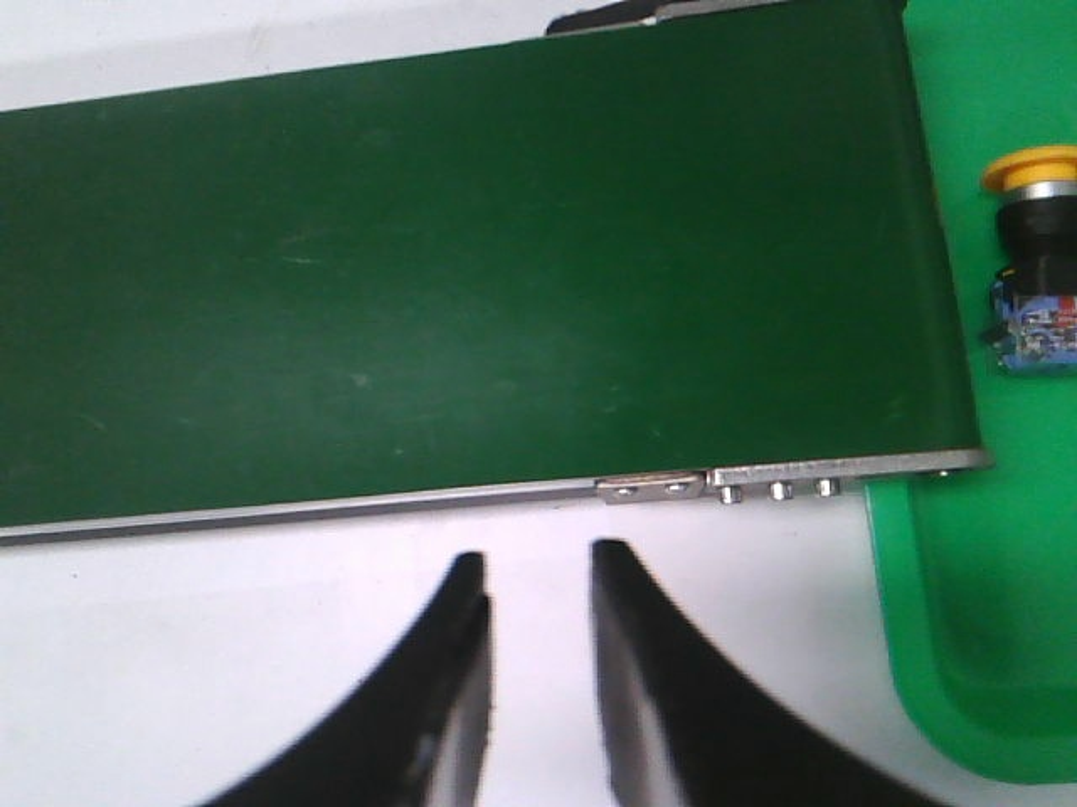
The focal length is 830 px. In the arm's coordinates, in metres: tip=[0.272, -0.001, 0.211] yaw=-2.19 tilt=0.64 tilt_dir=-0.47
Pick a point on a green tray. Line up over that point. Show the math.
Green tray: at (978, 547)
Going straight down, the gripper lands at: (604, 613)
Error right in the picture ≈ 0.130 m
Error up in the picture ≈ 0.020 m
Picture right, in the arm's axes = (cos(yaw), sin(yaw)) = (cos(-2.19), sin(-2.19)) = (-0.580, -0.814)
Picture up, in the arm's axes = (-sin(yaw), cos(yaw)) = (0.814, -0.580)
Move = error right × picture right + error up × picture up = 0.130 × (-0.580, -0.814) + 0.020 × (0.814, -0.580) = (-0.059, -0.117) m
New position = tip + move = (0.272, -0.001) + (-0.059, -0.117) = (0.213, -0.118) m
Length of the move = √((-0.059)² + (-0.117)²) = 0.131 m
Lined up before moving (within 0.02 m)? 0.131 ≥ 0.02, so no
